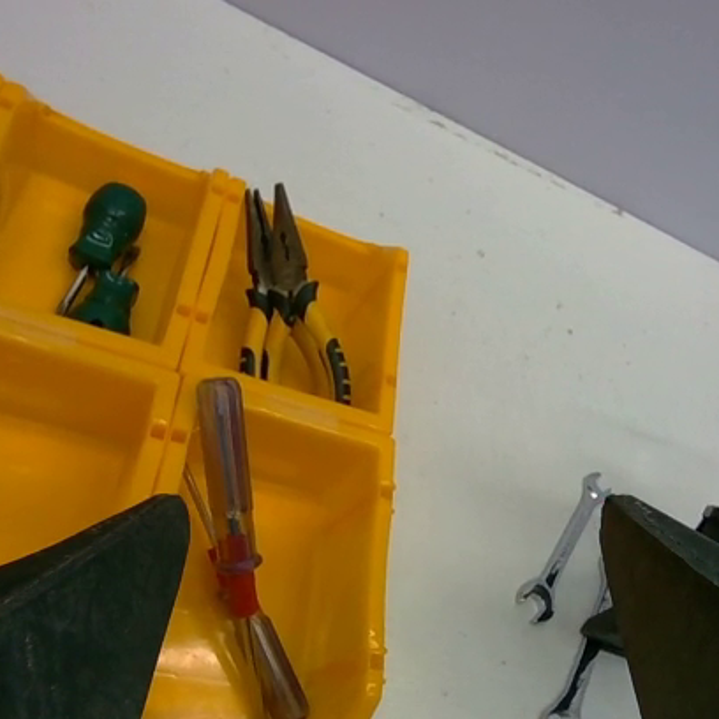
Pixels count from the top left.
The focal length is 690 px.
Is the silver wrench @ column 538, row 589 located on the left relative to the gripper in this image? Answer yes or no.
no
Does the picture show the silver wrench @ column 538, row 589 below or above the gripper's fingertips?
below
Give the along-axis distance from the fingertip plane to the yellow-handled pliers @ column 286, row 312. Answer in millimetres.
241 mm
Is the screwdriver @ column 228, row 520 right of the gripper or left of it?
left
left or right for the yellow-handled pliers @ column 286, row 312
left
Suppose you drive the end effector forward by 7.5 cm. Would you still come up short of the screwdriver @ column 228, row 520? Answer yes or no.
yes
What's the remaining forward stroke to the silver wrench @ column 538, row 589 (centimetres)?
13.8 cm
